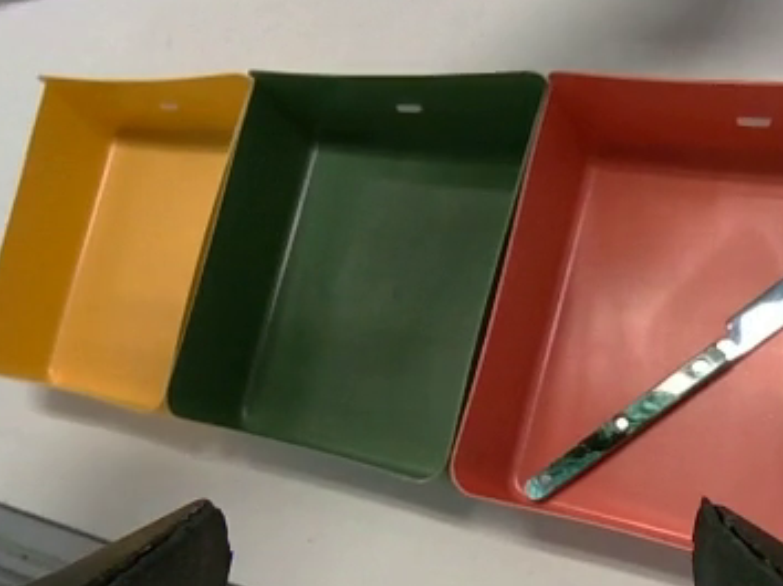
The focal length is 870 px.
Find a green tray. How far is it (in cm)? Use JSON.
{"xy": [363, 255], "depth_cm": 50.5}
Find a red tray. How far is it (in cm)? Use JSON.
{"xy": [673, 208], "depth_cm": 42.8}
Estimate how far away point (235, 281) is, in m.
0.499
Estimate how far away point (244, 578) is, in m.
0.501
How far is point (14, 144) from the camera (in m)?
0.669
